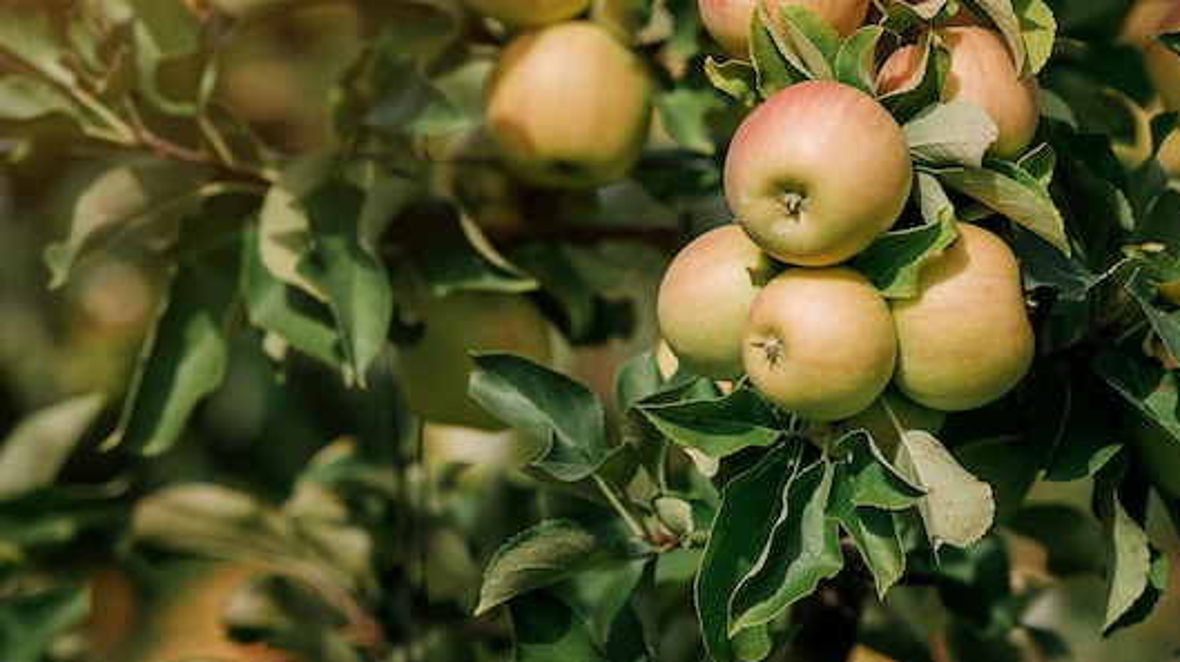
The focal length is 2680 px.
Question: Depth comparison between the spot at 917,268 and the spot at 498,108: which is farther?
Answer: spot at 498,108

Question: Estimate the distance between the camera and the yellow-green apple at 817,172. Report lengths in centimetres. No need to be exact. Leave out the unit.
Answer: 92

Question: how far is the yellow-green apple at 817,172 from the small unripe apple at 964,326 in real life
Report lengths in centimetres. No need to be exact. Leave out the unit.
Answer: 8

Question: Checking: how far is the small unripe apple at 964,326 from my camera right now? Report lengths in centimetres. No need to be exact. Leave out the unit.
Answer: 95

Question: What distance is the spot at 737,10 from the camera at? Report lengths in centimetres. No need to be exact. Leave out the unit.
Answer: 100

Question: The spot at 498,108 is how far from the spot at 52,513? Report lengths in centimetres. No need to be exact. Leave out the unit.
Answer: 37

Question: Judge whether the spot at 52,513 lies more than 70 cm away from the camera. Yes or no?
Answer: Yes.

